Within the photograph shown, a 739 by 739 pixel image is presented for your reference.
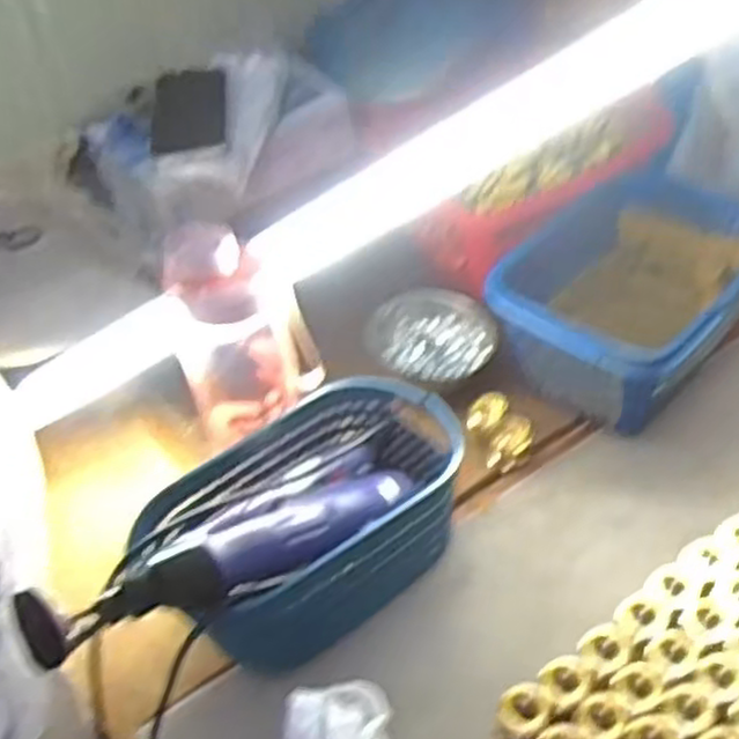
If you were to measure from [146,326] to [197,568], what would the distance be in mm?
282

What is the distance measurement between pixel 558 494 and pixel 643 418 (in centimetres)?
9.6

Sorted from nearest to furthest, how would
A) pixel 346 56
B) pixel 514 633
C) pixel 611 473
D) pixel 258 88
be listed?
pixel 514 633
pixel 611 473
pixel 258 88
pixel 346 56

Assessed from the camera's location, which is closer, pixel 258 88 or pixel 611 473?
pixel 611 473

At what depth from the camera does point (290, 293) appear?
627 mm

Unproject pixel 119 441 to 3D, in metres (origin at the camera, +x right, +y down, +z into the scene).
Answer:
(-0.210, 0.066, 0.758)

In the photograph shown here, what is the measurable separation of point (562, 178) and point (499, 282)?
0.596 feet

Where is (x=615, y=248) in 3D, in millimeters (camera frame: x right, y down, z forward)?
(235, -113, 799)

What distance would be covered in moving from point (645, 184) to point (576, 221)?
0.083m

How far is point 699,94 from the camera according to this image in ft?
3.451

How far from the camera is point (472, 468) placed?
69.9cm

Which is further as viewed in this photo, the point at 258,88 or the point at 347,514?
the point at 258,88

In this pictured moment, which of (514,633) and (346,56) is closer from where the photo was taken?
(514,633)

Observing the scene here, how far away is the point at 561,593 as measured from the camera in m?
0.580

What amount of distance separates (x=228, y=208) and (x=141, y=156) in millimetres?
89

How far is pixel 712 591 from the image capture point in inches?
20.48

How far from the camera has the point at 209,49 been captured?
0.880m

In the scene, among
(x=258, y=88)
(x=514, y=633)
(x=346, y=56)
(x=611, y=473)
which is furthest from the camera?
(x=346, y=56)

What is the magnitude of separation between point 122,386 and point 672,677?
0.504 metres

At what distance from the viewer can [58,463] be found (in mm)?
739

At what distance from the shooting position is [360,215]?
62.9 cm

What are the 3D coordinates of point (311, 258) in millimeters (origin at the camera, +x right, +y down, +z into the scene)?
(-37, -75, 626)

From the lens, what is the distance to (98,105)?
33.88 inches
